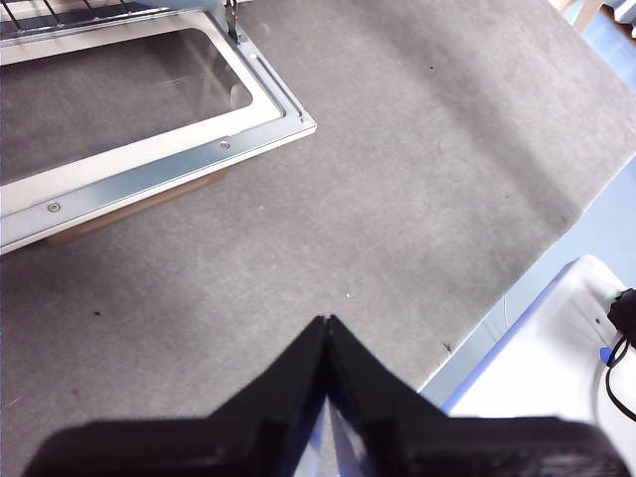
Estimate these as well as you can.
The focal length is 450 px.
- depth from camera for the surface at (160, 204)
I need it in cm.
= 34.8
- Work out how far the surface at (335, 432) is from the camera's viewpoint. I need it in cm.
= 10.9
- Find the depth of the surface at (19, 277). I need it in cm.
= 29.0
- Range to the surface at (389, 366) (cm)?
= 36.1
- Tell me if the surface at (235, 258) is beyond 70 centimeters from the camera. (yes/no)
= No
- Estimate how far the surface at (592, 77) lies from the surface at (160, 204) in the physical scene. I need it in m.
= 0.689
